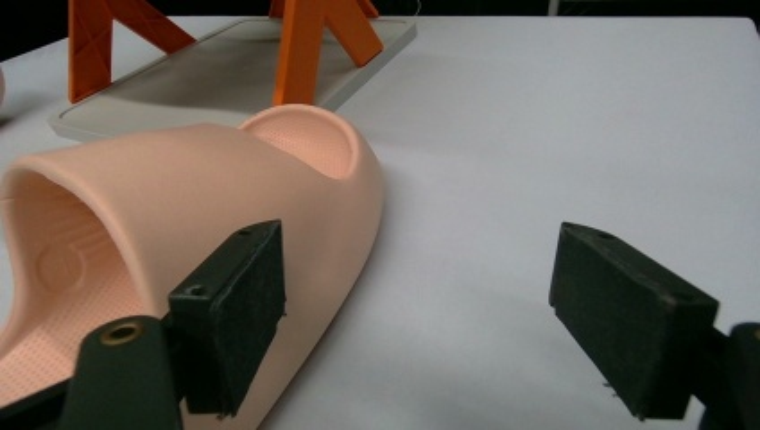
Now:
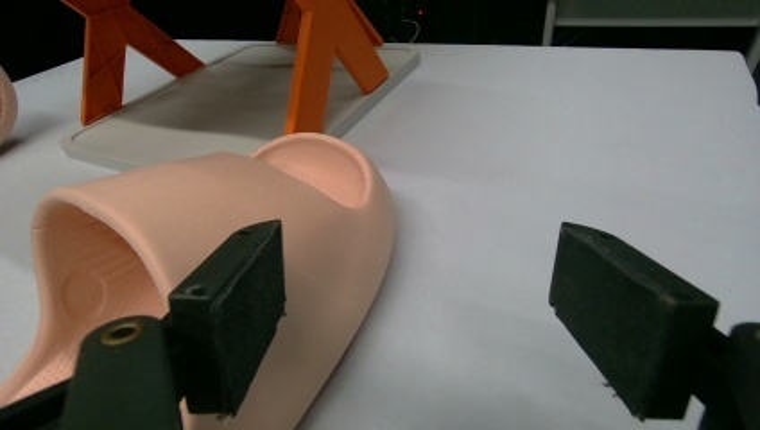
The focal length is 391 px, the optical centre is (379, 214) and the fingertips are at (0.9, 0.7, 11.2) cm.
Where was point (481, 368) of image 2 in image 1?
[472, 349]
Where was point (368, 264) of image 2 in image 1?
[354, 236]
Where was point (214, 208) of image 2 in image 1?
[189, 178]
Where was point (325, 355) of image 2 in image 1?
[309, 329]
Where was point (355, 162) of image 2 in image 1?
[343, 133]
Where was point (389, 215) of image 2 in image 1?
[378, 188]
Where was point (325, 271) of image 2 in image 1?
[308, 243]
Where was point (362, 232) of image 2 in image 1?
[348, 203]
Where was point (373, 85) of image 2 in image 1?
[367, 58]
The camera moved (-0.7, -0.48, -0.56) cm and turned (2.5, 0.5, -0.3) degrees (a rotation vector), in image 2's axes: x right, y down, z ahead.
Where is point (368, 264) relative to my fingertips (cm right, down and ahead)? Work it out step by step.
In image 1: (354, 236)
Lens distortion: small
Without the rotation = (354, 236) rotated by (-2.5, -0.5, 0.3) degrees = (350, 253)
Parallax in x = 350 - 368 = -18 px
Pixels from centre = 350 - 379 = -29 px
Depth = (focal length * move right - pixels from centre * move ahead) / parallax = (391 * (-0.7) - (-29) * (-0.56)) / (-18) = (-273.7 - 16.24) / (-18) = -289.94 / (-18) = 16.1 cm
Right of the camera = (x - centre x) * depth / focal length = (368 - 379) * 16.1 / 391 = -0.5 cm
Down from the camera = (y - centre y) * depth / focal length = (264 - 214) * 16.1 / 391 = 2.1 cm
From the fingertips = (right, down, depth) - fingertips = (-0.5, 2.1, 16.1) - (0.9, 0.7, 11.2) = (-1.4, 1.4, 4.9) cm
Between the fingers? no
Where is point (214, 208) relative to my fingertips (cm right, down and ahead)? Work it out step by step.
In image 1: (189, 178)
Lens distortion: small
Without the rotation = (189, 178) rotated by (-2.5, -0.5, 0.3) degrees = (186, 194)
Parallax in x = 186 - 214 = -28 px
Pixels from centre = 186 - 379 = -193 px
Depth = (focal length * move right - pixels from centre * move ahead) / parallax = (391 * (-0.7) - (-193) * (-0.56)) / (-28) = (-273.7 - 108.08) / (-28) = -381.78 / (-28) = 13.6 cm
Right of the camera = (x - centre x) * depth / focal length = (214 - 379) * 13.6 / 391 = -5.7 cm
Down from the camera = (y - centre y) * depth / focal length = (208 - 214) * 13.6 / 391 = -0.2 cm
From the fingertips = (right, down, depth) - fingertips = (-5.7, -0.2, 13.6) - (0.9, 0.7, 11.2) = (-6.6, -0.9, 2.4) cm
Between the fingers? no
